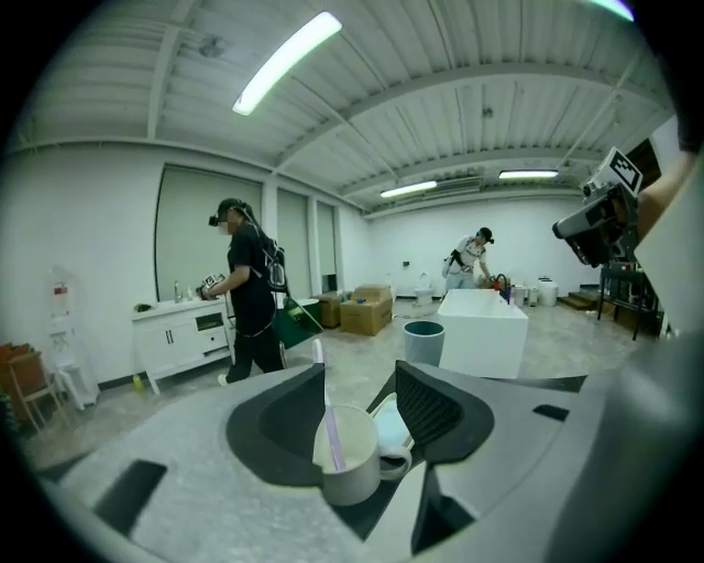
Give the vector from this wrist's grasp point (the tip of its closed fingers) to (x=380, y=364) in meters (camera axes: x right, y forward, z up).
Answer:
(0.217, 1.513, -0.813)

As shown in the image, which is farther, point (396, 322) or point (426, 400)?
point (396, 322)

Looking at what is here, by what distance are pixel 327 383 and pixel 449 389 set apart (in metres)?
1.605

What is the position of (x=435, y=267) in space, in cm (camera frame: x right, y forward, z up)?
(203.6, 419.9, 36.6)

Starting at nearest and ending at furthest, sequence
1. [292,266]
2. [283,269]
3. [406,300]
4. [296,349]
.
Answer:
[283,269], [296,349], [292,266], [406,300]

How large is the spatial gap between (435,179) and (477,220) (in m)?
1.472

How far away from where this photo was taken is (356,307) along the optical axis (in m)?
2.455

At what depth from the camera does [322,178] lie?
3144mm

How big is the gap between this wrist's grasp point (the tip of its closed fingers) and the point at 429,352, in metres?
0.216

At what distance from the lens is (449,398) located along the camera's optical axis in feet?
0.187

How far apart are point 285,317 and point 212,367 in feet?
3.538

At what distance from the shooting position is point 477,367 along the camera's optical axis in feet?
3.827

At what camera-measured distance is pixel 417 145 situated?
2.172m

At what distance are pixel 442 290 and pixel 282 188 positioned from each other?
4.392m

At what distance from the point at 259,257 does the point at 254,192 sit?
2.199 m

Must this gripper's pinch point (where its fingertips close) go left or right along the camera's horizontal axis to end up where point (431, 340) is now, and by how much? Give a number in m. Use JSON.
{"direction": "right", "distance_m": 0.121}

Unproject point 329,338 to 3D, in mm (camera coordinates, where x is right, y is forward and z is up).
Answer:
(-426, 2364, -837)

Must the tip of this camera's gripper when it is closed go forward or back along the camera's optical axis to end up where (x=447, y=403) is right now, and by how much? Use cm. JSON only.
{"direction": "back", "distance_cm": 5.3}

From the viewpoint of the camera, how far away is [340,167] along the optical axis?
9.216 feet

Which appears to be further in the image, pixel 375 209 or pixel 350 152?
pixel 375 209

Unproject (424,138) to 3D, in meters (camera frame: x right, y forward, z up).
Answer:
(0.995, 1.970, 2.184)

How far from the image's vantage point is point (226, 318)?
1540 mm

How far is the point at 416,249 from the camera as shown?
4423mm

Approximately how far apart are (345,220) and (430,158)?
240.8cm

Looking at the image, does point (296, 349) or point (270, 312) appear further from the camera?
point (296, 349)

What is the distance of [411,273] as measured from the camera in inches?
179.28

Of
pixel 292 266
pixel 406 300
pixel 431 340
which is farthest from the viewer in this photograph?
pixel 406 300
